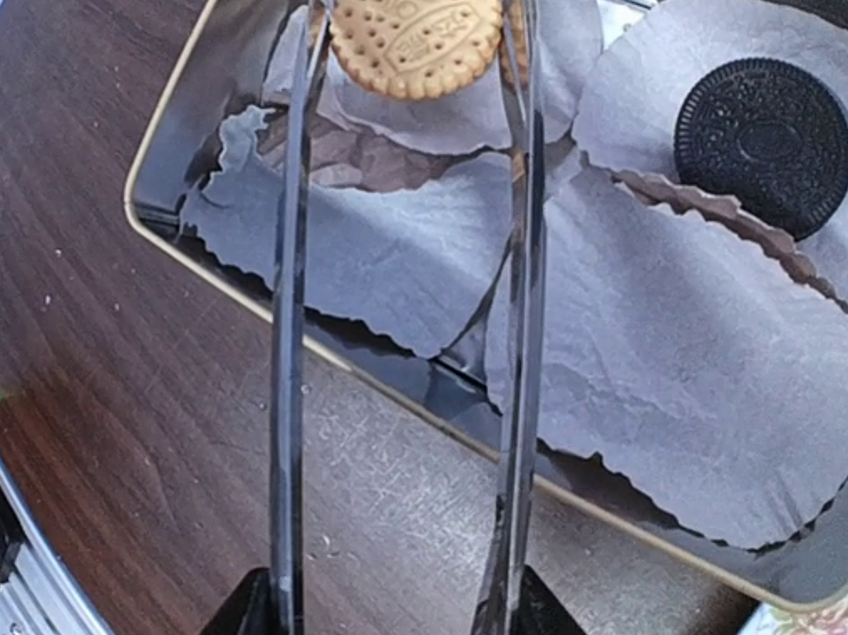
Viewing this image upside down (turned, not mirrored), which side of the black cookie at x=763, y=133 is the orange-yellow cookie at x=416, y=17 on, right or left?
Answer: right
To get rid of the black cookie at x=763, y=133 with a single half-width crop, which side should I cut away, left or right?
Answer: right
